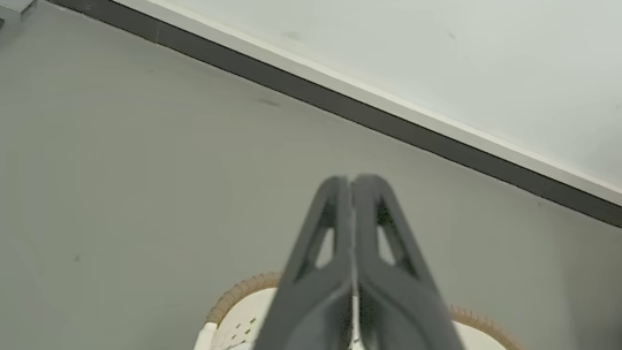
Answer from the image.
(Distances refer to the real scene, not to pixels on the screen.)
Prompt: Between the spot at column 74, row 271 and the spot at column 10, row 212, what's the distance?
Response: 0.092 metres

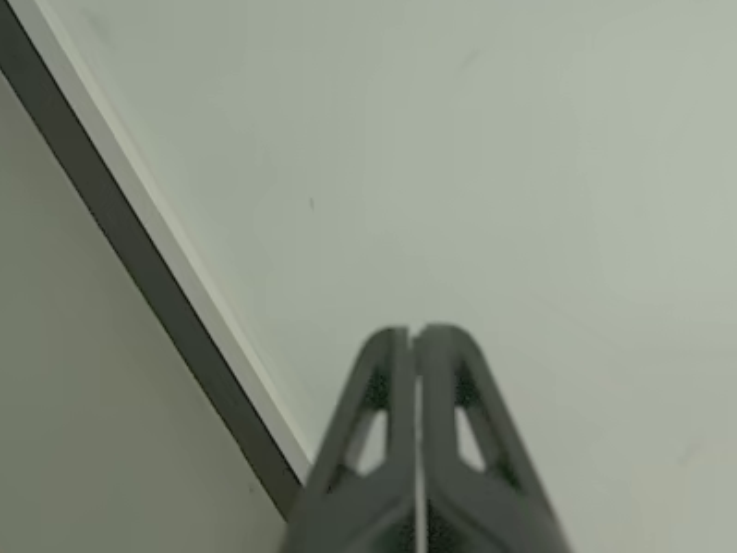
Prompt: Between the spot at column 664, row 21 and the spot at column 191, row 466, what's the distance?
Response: 0.563 metres

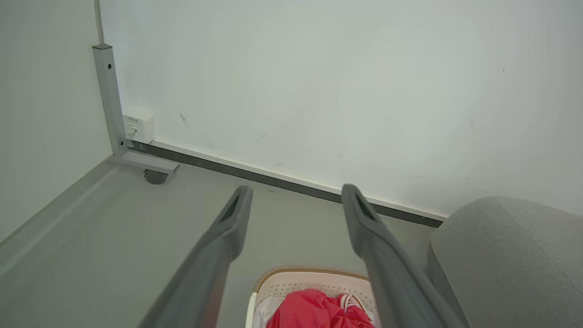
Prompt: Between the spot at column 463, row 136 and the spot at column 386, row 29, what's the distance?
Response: 0.418 metres

